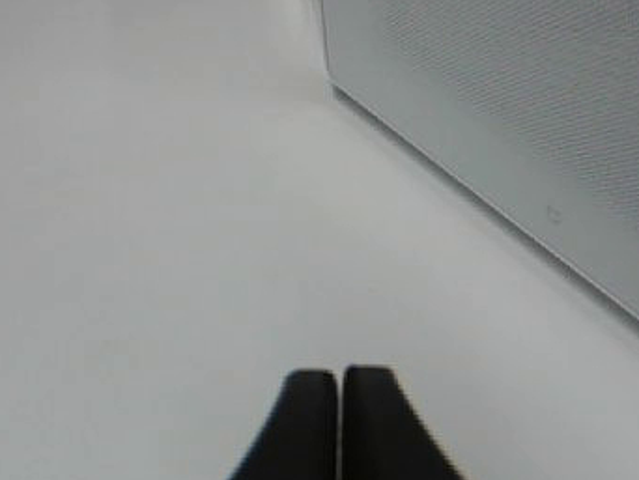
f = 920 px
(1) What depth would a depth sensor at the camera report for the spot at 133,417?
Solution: 40.2 centimeters
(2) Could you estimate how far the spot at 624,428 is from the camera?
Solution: 37.8 centimeters
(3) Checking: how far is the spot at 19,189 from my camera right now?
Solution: 50.0 centimeters
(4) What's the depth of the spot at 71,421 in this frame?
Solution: 40.3 centimeters
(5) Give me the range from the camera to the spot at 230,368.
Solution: 41.3 centimeters
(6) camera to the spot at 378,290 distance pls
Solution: 43.4 centimeters
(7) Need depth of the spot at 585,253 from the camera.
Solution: 41.4 centimeters
